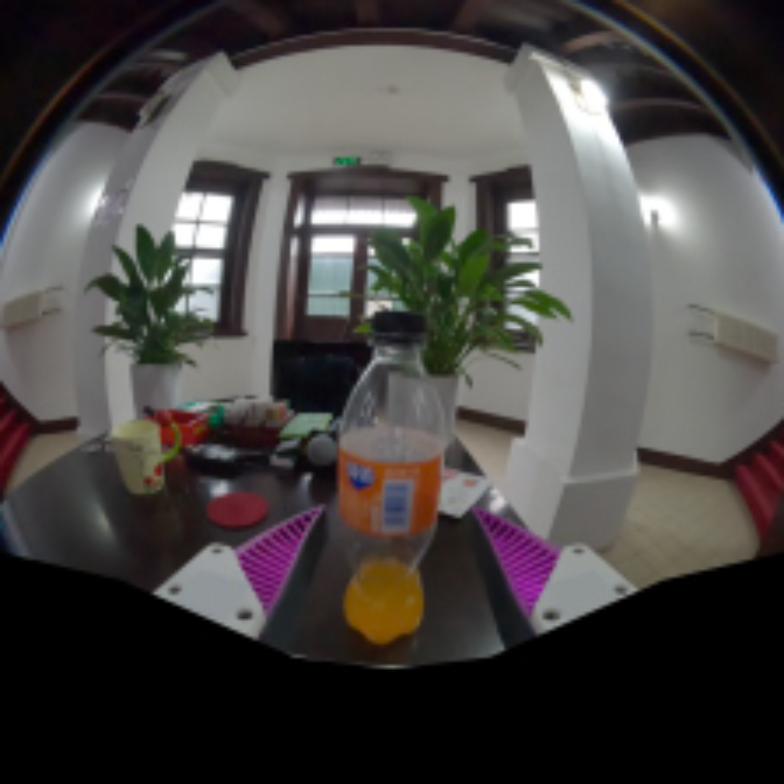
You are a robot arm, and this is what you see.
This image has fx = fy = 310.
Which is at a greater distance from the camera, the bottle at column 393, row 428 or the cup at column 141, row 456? The cup is further away.
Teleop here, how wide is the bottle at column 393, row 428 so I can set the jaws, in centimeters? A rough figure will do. The bottle at column 393, row 428: about 5 centimeters.
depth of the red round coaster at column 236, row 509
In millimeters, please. That's 346 millimeters.
